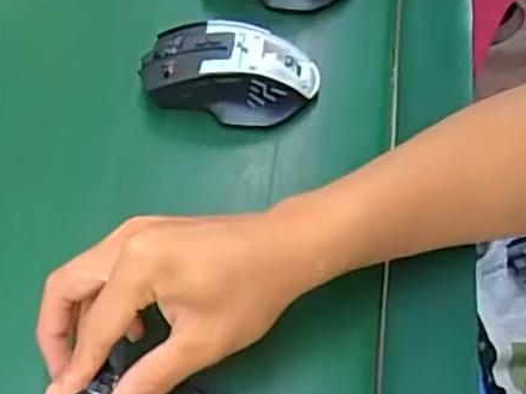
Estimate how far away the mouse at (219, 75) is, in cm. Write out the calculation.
Endpoints: (147, 52), (317, 99)
Actual span ≈ 11.7 cm
Span in pixels = √((317 − 147)² + (99 − 52)²) = 176 px
Focal length ≈ 740 px
Depth = focal length × actual span / span in pixels = 740 × 11.7 / 176 = 49.2 cm
